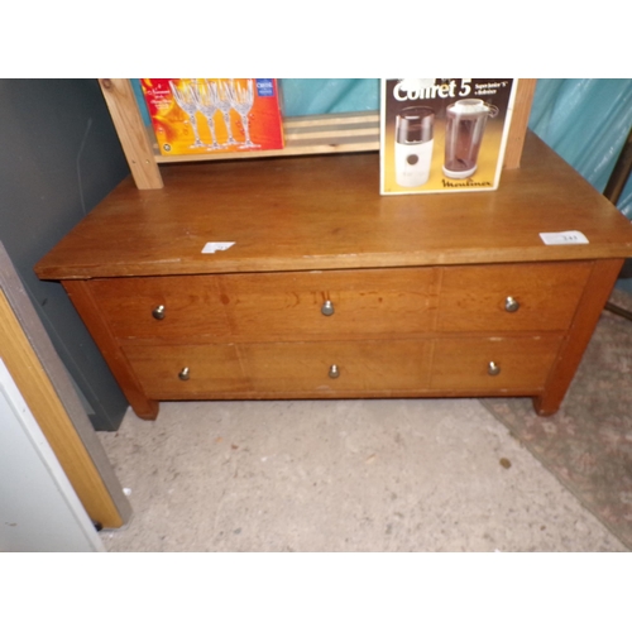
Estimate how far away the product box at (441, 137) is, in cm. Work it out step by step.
Edge pixels: (379, 129), (509, 129)
Real span ≈ 33.0 cm
Apparent span = 509 − 379 = 130 px
Focal length ≈ 430 px
Distance = focal length × real span / apparent span = 430 × 33.0 / 130 = 109.2 cm
